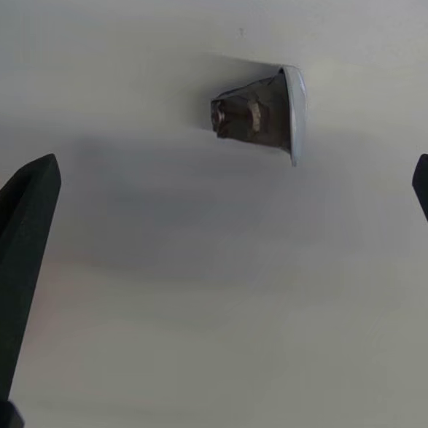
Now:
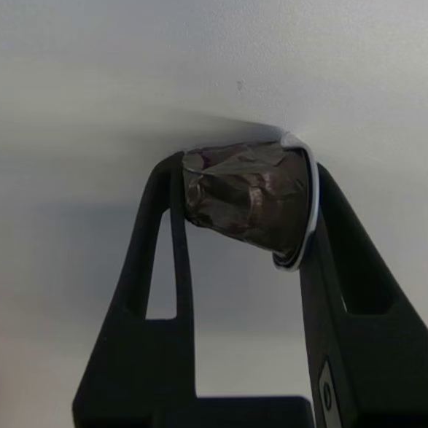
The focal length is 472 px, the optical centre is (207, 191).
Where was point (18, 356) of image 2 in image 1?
[55, 261]
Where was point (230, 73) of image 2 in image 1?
[231, 23]
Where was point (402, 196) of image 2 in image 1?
[366, 126]
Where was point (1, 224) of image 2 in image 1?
[49, 144]
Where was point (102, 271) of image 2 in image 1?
[127, 186]
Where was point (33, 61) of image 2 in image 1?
[81, 11]
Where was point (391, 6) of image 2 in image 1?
out of view
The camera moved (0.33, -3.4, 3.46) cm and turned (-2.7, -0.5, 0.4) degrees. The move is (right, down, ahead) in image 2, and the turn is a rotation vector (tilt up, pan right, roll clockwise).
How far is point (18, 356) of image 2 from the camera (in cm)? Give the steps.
Same point in image 1: (55, 261)
Lens distortion: small
With the camera's turn undone = (55, 261) rotated by (2.7, 0.5, -0.4) degrees = (61, 239)
Shift in y = 239 - 356 = -117 px
Pixels from centre = 239 - 191 = 48 px
Depth = (focal length * move down - pixels from centre * move ahead) / shift = (472 * (-3.4) - 48 * 3.46) / (-117) = (-1604.8 - 166.08) / (-117) = -1770.88 / (-117) = 15.1 cm
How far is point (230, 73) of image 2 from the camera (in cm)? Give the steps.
Same point in image 1: (231, 23)
Lens distortion: small
With the camera's turn undone = (231, 23) rotated by (2.7, 0.5, -0.4) degrees = (234, -3)
Shift in y = -3 - 73 = -76 px
Pixels from centre = -3 - 191 = -194 px
Depth = (focal length * move down - pixels from centre * move ahead) / shift = (472 * (-3.4) - (-194) * 3.46) / (-76) = (-1604.8 - (-671.24)) / (-76) = -933.56 / (-76) = 12.3 cm
